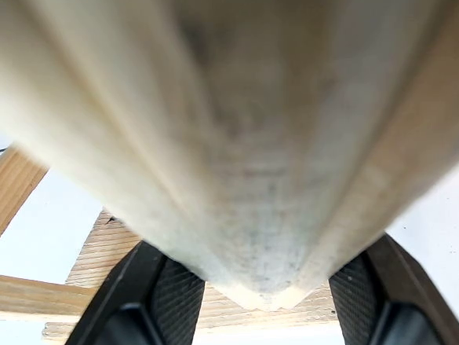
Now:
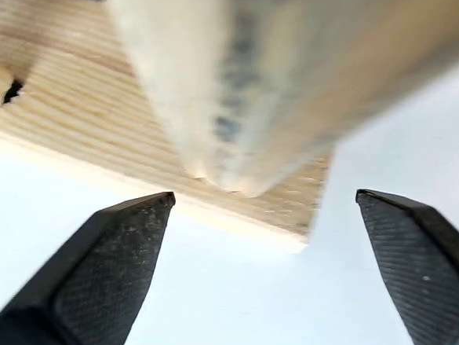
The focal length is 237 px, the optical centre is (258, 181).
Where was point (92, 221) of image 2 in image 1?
on the gripper
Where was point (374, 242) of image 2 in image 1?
on the gripper
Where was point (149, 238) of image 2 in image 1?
on the gripper
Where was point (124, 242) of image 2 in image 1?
on the gripper
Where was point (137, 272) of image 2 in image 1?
on the gripper
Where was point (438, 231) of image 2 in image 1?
on the gripper
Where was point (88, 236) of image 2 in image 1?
on the gripper
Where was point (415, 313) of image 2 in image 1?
on the gripper
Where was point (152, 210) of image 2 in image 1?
on the gripper
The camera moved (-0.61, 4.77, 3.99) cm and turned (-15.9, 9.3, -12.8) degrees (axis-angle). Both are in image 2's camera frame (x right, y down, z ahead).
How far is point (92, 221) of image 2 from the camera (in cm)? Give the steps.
In image 1: it moves with the camera, so can't triangulate
Depth by eye ≈ 6.5 cm
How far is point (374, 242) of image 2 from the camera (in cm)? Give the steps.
In image 1: it moves with the camera, so can't triangulate
Depth by eye ≈ 9.0 cm
